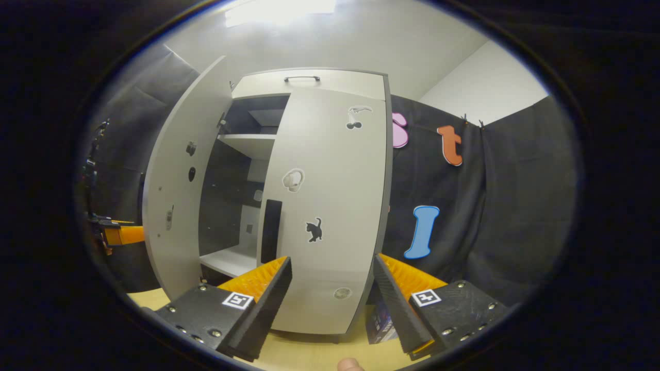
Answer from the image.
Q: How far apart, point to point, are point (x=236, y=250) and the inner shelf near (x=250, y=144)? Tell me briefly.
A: Around 46.5 cm.
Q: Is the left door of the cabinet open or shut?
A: The left door is swung open.
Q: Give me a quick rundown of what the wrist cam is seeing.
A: A fisheye view of a pale cabinet with stickers on its doors, with some shelving visible inside. Dark fabric hangs around it, with colorful letter shapes on the right side. Two black and orange gripper jaws reach in from the bottom.
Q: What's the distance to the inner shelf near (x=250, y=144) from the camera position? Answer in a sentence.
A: That's 47.2 cm.
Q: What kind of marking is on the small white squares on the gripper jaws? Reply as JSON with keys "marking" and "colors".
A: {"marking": "square fiducial-style tag pattern", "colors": ["black", "white"]}
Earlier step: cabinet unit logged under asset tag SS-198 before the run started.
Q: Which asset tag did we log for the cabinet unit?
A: Asset tag SS-198
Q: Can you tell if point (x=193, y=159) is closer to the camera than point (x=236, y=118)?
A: yes
